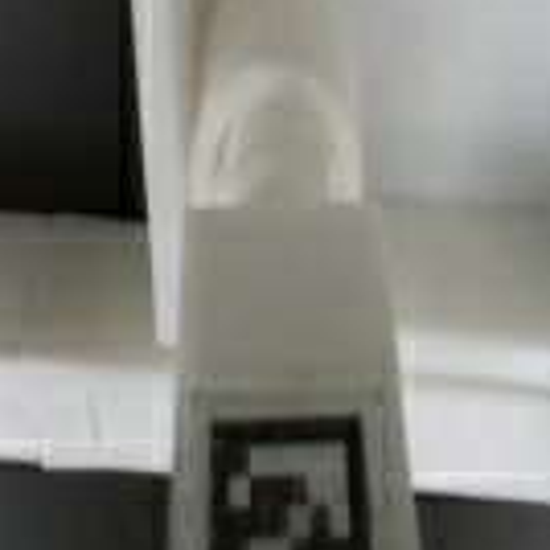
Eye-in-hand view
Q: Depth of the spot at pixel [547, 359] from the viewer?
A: 14.0 cm
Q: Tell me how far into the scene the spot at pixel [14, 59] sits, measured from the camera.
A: 15.1 cm
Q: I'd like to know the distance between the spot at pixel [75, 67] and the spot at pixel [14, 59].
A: 1.4 cm
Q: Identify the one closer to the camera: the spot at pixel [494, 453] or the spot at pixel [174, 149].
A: The spot at pixel [174, 149]
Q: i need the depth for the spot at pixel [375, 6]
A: 14.1 cm
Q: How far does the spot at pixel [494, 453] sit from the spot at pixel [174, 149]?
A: 8.7 cm
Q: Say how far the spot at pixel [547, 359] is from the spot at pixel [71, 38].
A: 11.2 cm
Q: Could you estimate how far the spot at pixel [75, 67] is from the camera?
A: 15.1 cm
